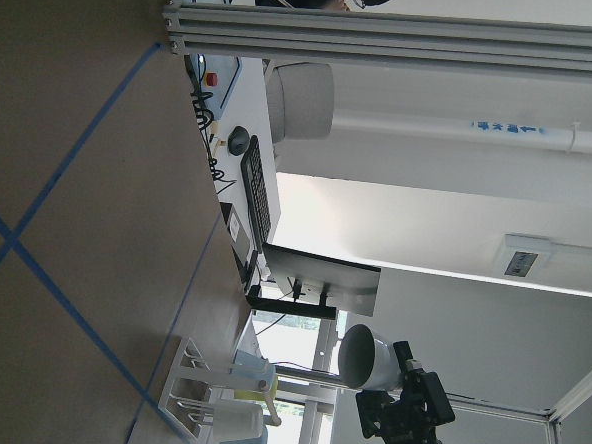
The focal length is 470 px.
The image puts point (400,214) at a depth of 8.8 ft.
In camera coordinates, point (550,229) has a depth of 8.3 ft.
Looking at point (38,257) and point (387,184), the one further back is point (387,184).
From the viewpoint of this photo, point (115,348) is 2.1 ft away.
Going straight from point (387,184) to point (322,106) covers 1.9 ft.
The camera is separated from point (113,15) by 1.8 ft.
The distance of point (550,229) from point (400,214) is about 2.6 ft.
